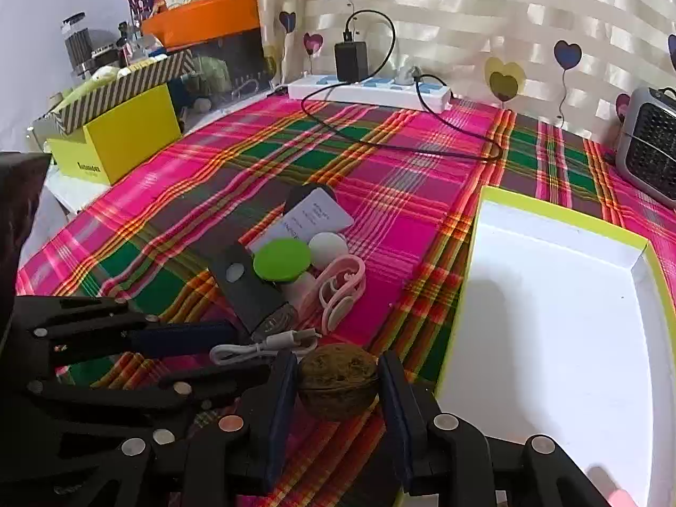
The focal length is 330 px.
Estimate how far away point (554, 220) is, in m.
0.195
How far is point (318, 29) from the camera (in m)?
0.479
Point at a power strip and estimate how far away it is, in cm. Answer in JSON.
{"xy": [368, 89], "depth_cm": 42.0}
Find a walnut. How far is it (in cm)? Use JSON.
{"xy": [338, 381], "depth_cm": 10.7}
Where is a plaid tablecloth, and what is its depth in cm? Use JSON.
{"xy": [241, 172], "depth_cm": 31.6}
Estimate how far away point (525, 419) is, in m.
0.132
